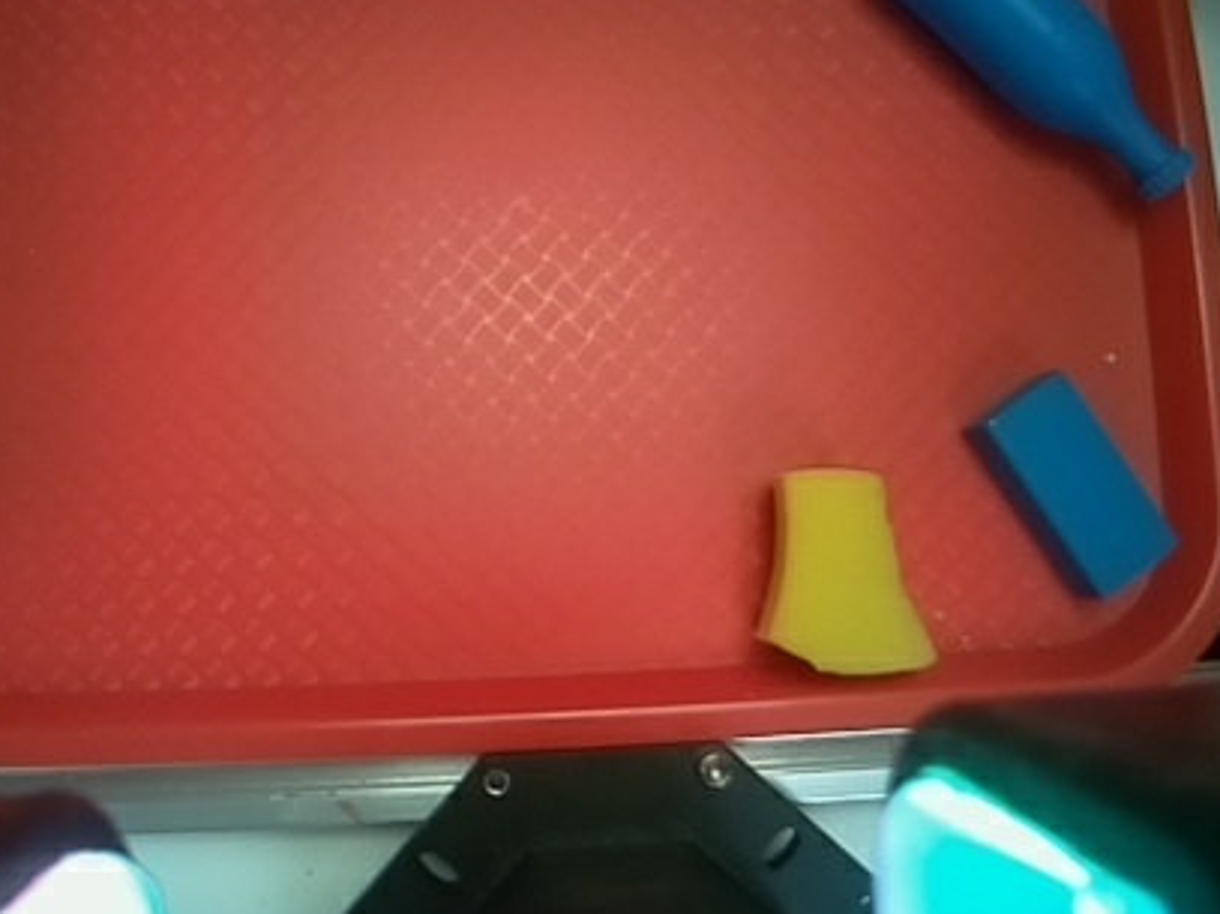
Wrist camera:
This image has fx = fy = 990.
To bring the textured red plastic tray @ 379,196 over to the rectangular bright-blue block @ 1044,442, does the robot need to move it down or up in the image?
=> Down.
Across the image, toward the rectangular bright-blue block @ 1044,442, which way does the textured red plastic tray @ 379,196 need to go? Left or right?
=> Right.
